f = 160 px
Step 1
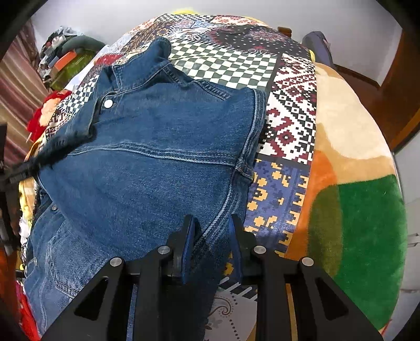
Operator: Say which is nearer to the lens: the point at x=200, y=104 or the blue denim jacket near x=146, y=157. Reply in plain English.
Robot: The closer one is the blue denim jacket near x=146, y=157.
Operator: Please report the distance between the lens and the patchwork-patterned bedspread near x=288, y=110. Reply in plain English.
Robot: About 17.3 cm.
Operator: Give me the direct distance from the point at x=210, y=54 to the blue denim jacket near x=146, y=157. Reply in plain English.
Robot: 25.4 cm
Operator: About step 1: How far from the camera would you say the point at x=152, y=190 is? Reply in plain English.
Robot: The camera is 12.7 cm from the point at x=152, y=190.
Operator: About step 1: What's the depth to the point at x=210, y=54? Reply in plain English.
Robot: About 25.1 cm.
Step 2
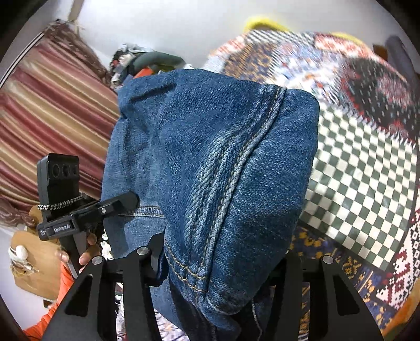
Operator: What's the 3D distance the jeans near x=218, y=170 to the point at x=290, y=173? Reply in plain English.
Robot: It's about 2.7 cm.
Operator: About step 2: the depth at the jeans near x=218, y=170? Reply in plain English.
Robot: It's 5.8 cm away.
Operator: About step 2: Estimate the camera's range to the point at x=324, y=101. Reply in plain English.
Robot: It's roughly 19.6 cm from the lens.
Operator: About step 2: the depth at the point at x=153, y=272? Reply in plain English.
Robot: Roughly 6.4 cm.
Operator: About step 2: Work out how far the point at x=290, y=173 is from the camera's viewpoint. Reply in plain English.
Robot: That's 5.4 cm.
